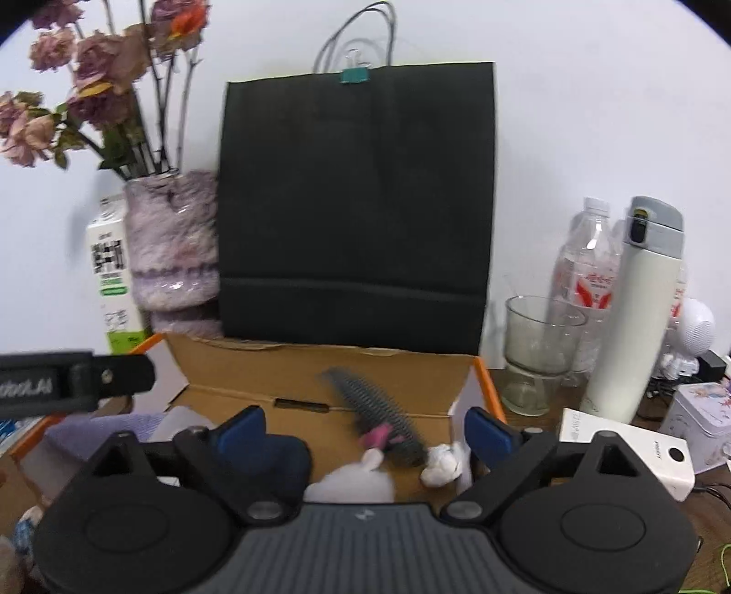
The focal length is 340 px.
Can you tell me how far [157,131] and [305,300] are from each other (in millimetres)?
255

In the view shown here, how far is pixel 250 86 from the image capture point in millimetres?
248

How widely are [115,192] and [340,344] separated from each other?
46.7 cm

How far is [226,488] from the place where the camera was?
0.200ft

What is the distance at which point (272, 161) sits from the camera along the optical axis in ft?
0.892

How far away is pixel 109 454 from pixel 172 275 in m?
0.300

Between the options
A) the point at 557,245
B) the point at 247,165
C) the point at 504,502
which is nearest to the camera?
the point at 504,502

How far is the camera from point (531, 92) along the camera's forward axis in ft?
0.945

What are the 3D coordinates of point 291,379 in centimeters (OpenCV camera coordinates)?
(-7.4, 4.8, 32.6)

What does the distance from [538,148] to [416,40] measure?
0.191 metres

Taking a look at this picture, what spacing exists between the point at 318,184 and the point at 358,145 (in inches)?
1.91

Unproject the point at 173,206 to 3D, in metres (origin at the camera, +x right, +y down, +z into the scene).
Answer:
(-0.196, -0.125, 0.289)

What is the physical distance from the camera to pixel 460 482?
0.754 feet

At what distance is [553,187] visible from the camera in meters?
0.331

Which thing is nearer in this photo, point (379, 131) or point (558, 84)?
point (379, 131)

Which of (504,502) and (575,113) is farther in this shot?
(575,113)

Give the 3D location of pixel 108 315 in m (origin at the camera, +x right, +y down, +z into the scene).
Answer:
(-0.357, -0.020, 0.371)

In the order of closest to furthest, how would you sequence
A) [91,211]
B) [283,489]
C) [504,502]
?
[504,502] → [283,489] → [91,211]

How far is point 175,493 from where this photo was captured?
0.054m

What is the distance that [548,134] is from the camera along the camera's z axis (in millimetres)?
306

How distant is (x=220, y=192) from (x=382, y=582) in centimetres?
32.8

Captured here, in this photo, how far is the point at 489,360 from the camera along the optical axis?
1.374 ft

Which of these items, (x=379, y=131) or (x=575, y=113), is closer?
(x=379, y=131)
